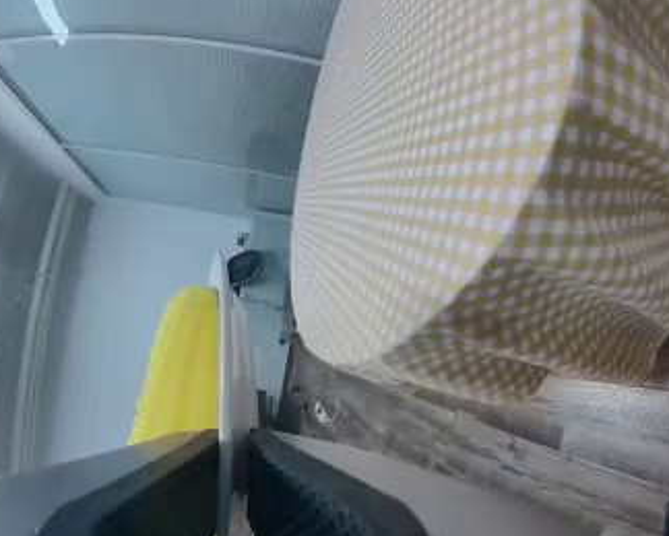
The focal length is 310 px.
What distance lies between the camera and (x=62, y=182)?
85.19 inches

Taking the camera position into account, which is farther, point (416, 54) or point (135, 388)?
point (135, 388)

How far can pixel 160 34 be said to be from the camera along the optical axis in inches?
36.73

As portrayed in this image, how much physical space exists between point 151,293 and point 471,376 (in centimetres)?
304.1

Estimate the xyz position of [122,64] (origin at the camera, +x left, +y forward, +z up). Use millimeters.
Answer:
(886, 1051, 954)

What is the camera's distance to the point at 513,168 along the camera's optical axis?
8.27 inches

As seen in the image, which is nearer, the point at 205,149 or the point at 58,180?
the point at 205,149

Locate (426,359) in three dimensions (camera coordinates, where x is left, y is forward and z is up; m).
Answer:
(-0.099, 0.332, -0.095)

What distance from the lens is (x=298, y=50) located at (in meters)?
1.094

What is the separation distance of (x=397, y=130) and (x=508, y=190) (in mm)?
221

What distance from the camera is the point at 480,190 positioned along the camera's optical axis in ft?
0.791

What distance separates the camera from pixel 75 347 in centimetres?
237.8

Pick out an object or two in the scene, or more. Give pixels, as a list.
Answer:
- plate (228, 374)
- corn (174, 370)
- beige checked cloth (513, 106)

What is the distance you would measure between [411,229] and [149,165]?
7.597ft

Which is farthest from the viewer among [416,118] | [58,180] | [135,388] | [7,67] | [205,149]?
[135,388]

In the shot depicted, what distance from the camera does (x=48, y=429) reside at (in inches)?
84.22

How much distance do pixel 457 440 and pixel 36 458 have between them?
3.838m

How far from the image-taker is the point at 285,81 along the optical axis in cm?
125.7
